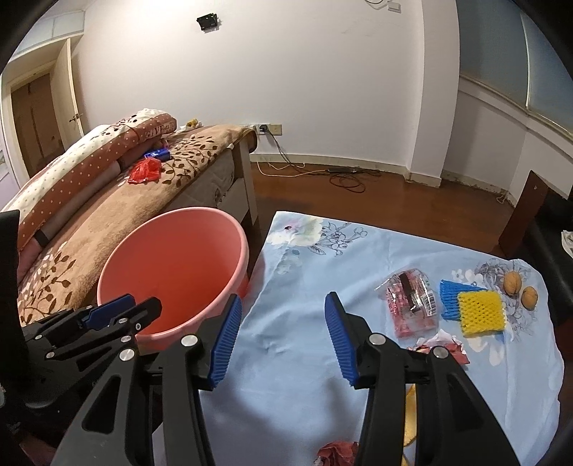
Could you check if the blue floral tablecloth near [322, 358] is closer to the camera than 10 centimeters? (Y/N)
N

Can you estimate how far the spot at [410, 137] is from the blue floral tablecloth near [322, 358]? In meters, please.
That's roughly 1.686 meters.

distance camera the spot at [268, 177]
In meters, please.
It's 1.557 meters away.

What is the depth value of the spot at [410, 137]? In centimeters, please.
About 130.8 centimeters.

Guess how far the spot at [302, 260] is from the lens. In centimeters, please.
Around 28.5 centimeters.

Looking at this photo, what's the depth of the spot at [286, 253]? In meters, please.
Estimated at 0.288 meters.

